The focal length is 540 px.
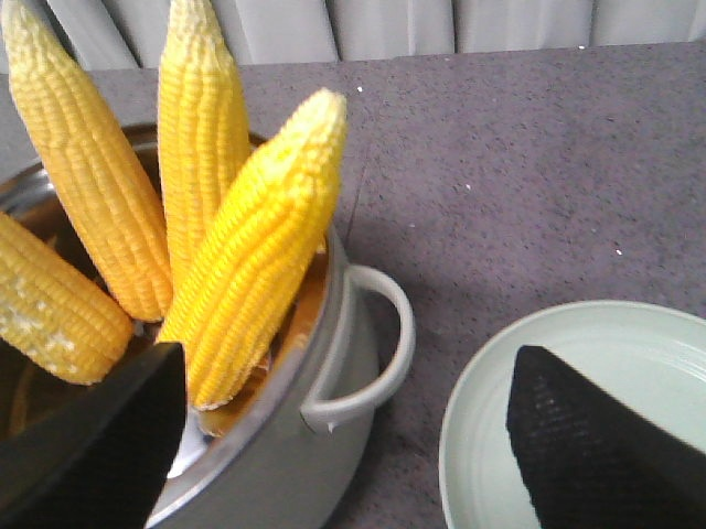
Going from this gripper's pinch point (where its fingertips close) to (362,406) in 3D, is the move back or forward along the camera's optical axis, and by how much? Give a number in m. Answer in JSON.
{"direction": "forward", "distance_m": 0.098}

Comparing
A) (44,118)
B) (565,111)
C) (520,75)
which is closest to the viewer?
(44,118)

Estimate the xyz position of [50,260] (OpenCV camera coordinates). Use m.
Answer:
(-0.162, 0.006, 0.297)

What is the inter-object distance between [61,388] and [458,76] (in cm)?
44.3

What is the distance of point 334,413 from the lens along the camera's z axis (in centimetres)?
21.9

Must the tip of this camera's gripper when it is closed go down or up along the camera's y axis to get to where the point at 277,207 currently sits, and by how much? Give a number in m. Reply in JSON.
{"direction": "up", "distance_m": 0.047}

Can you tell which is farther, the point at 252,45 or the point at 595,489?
the point at 252,45

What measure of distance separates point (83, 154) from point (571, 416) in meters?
0.274

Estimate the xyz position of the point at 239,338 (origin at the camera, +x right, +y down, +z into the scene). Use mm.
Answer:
(-52, 41, 253)

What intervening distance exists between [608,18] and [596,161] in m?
0.174

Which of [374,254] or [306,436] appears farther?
[374,254]

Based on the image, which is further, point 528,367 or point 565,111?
point 565,111

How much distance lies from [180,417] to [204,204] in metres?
0.189

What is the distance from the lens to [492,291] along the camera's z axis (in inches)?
14.99

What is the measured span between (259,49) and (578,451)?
0.607 meters

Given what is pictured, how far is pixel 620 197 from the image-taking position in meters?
0.420

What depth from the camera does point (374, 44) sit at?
1.931ft

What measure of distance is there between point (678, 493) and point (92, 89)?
1.006 ft

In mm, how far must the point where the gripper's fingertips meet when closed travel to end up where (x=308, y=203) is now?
110

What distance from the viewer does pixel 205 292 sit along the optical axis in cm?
24.7

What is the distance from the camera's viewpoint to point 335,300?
24.2 centimetres

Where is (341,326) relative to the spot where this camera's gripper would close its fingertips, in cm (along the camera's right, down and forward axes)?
(-0.5, 0.4, 12.1)

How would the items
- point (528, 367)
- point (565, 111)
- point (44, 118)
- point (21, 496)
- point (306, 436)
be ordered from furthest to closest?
1. point (565, 111)
2. point (44, 118)
3. point (306, 436)
4. point (528, 367)
5. point (21, 496)

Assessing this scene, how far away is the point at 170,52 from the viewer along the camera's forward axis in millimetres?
254

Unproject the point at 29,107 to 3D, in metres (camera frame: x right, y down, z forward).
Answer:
(-0.161, -0.071, 0.276)

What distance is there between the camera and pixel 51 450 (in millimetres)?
74

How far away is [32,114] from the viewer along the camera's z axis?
0.277 metres
